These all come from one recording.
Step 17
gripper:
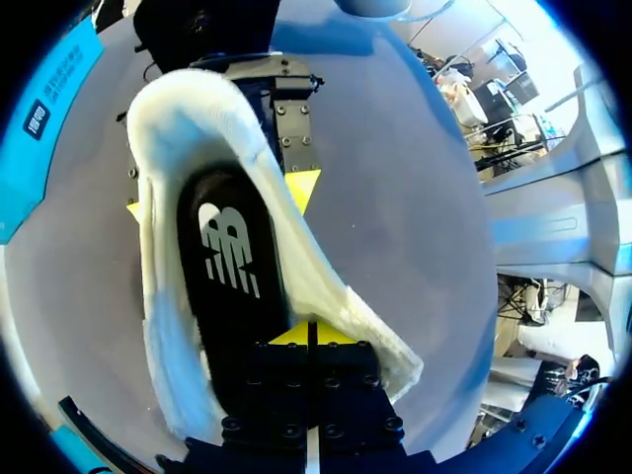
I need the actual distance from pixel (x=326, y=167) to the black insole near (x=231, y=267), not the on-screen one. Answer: 11.7 centimeters
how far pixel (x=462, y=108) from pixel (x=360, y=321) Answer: 221.9 centimeters
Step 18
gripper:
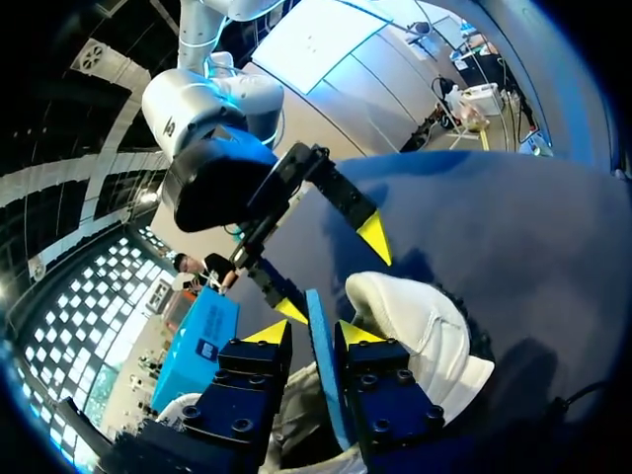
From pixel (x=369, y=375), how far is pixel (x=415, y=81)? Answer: 276.8 centimeters
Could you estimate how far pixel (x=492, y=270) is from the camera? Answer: 13.6 centimeters
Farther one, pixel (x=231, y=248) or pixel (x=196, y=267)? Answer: pixel (x=231, y=248)
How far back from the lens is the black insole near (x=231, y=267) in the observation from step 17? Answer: 11.4 centimeters
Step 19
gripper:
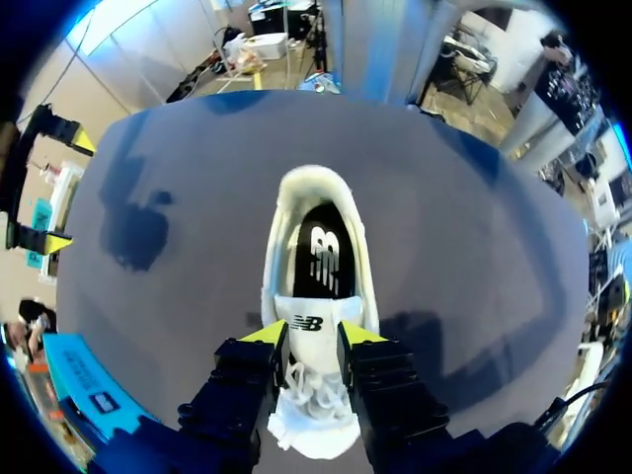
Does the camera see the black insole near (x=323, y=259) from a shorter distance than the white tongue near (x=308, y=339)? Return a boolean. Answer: false
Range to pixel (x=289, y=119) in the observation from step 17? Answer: 10.3 centimeters
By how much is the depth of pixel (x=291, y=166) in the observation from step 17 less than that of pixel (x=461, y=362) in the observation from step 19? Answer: 8.4 centimeters
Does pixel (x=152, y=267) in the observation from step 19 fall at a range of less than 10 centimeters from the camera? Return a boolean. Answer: false
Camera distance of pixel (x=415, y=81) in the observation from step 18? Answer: 168.1 centimeters
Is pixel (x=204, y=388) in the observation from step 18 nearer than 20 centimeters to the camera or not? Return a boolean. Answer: false
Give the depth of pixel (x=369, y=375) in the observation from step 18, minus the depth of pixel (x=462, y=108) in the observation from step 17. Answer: -120.8 centimeters
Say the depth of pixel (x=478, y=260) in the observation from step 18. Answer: 15.5 centimeters
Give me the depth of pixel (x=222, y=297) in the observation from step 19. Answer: 22.8 centimeters
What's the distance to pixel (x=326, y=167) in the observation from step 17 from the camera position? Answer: 17.6 centimeters
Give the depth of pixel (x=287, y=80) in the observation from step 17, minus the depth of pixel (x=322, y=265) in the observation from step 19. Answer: -9.1 centimeters
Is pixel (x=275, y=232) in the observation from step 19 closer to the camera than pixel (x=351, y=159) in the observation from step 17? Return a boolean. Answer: true
